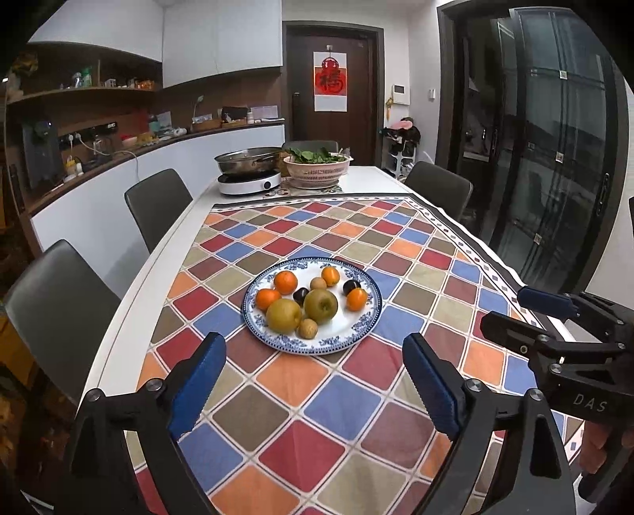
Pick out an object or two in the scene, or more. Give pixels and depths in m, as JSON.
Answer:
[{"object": "round blue-and-white patterned china plate", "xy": [371, 317], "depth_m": 0.347}]

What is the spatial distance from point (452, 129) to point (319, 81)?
4.367ft

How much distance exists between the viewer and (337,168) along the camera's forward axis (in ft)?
2.66

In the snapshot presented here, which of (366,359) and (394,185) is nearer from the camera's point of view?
(366,359)

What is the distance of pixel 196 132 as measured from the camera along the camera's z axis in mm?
1694

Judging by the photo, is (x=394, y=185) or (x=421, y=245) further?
(x=394, y=185)

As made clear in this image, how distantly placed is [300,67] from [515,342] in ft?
8.59

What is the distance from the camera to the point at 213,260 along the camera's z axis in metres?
0.50

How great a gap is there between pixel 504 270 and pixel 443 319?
0.27 m

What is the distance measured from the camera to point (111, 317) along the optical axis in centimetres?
62.0

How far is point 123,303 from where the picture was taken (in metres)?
0.38

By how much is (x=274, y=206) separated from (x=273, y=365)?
55.7 cm

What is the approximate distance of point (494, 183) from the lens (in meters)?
1.27

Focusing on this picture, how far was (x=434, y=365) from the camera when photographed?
8.5cm

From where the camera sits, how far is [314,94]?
1949 mm

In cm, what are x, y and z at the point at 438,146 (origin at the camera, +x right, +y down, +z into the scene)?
(103.7, -102.0, 165.1)

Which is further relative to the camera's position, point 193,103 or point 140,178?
point 193,103

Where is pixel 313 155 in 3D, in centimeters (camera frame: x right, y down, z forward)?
(-0.4, -47.8, 94.1)
